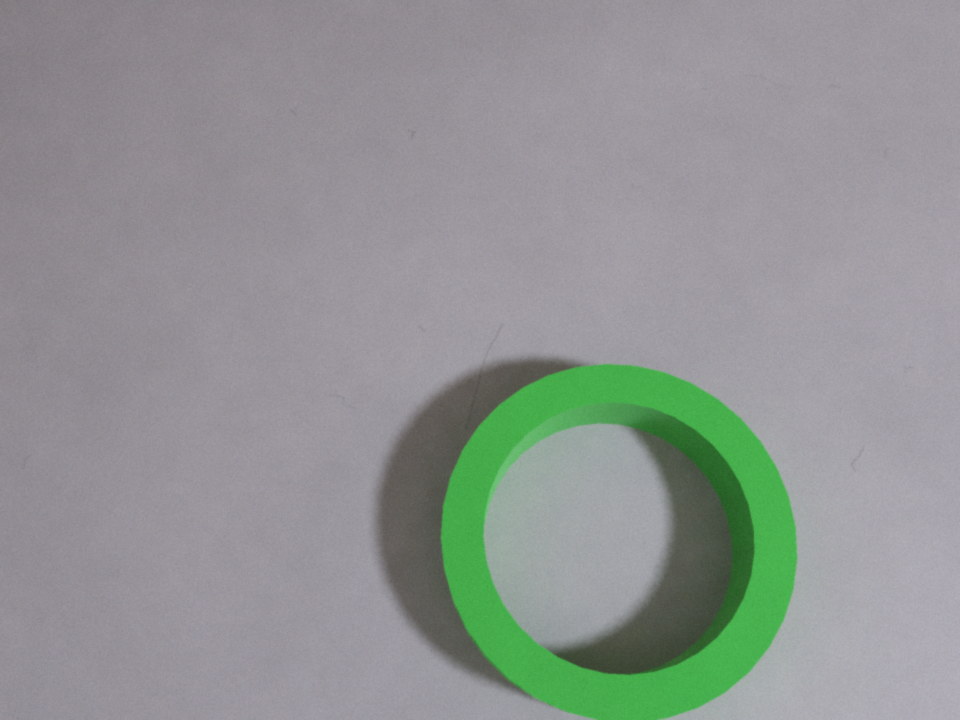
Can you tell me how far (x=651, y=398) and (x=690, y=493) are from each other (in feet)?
0.121

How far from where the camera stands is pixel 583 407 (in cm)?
27.7

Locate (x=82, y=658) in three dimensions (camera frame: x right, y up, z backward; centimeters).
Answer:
(-11.6, -8.7, -27.4)

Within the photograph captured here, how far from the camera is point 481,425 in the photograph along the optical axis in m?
0.273

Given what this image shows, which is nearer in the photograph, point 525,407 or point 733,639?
point 733,639

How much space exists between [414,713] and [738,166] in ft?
0.690

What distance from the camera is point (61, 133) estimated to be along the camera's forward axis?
332mm

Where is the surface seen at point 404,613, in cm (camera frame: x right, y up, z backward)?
(-2.2, -7.5, -27.9)

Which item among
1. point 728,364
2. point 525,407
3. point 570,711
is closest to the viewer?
point 570,711

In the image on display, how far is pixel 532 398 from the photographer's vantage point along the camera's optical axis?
0.276m

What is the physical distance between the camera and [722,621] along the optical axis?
0.266 m

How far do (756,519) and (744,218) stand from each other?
0.363ft

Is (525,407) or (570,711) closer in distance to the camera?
(570,711)

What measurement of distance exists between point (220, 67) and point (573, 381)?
0.583ft

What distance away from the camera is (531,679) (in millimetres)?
250

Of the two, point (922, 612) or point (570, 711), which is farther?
point (922, 612)

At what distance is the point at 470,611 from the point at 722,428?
9.0 cm

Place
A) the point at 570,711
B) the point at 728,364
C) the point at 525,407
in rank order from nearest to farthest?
the point at 570,711
the point at 525,407
the point at 728,364

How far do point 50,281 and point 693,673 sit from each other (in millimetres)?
237

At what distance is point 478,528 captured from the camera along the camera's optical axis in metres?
0.263

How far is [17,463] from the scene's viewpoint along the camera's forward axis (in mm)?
293

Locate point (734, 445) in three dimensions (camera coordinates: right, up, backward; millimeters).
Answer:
(74, -25, -271)

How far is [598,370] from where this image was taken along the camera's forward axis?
0.914ft
